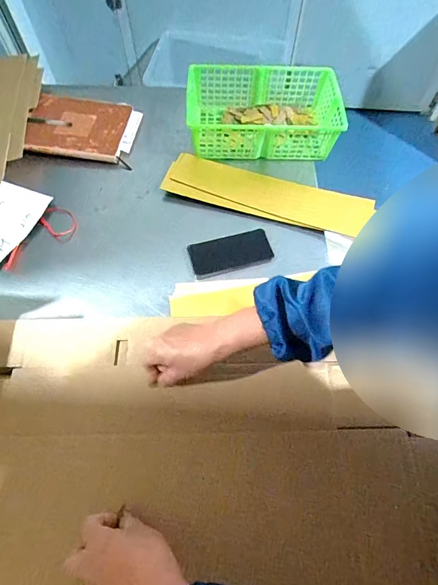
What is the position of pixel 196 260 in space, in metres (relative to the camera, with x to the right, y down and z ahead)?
(-0.044, -0.062, 0.670)

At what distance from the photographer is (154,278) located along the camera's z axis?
0.671 m

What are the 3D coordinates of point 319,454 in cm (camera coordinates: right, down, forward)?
(13.4, 21.5, 46.6)

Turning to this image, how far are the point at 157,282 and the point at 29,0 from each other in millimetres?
1679

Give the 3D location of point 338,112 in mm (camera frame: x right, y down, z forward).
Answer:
(260, -392, 752)

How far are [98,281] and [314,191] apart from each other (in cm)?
50.2

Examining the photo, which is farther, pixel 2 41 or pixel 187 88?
pixel 2 41

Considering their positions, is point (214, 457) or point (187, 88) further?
point (187, 88)

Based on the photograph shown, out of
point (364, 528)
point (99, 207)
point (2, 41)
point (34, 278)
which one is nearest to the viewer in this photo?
point (364, 528)

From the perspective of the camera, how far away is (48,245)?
0.699 meters

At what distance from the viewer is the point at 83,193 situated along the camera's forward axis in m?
0.748

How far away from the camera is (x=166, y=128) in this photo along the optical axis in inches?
33.04

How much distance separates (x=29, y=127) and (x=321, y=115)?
0.683 m

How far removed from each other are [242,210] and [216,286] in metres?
0.181

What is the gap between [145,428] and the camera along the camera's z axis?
473 mm

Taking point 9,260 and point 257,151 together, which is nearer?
point 9,260

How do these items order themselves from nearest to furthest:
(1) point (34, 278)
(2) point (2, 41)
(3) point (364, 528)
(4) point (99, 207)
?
(3) point (364, 528) → (1) point (34, 278) → (4) point (99, 207) → (2) point (2, 41)

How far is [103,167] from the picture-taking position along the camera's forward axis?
777mm

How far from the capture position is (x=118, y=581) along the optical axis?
330 millimetres

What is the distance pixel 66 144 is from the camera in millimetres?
785

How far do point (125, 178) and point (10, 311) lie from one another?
0.359 metres

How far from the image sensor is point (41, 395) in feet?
1.586

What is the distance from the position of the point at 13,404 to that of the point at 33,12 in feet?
6.089
